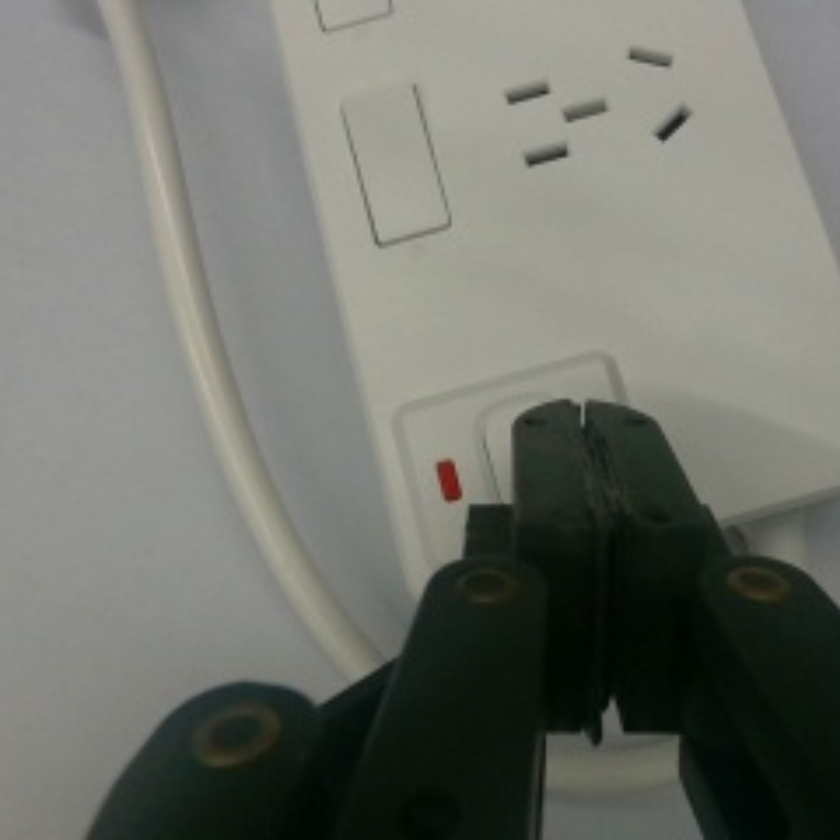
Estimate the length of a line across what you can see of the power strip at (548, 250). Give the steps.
True size ≈ 8.2 cm
Edge pixels: (342, 301), (805, 188)
Size in the image = √((805 − 342)² + (301 − 188)²) = 477 px
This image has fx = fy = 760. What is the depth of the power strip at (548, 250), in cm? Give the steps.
Depth = focal length × true size / size in the image = 760 × 8.2 / 477 = 13.1 cm
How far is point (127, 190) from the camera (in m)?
0.163
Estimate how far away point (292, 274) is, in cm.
15.7
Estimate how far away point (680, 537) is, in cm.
7.4
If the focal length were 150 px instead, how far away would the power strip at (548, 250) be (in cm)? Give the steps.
Depth = focal length × true size / size in the image = 150 × 8.2 / 477 = 2.6 cm
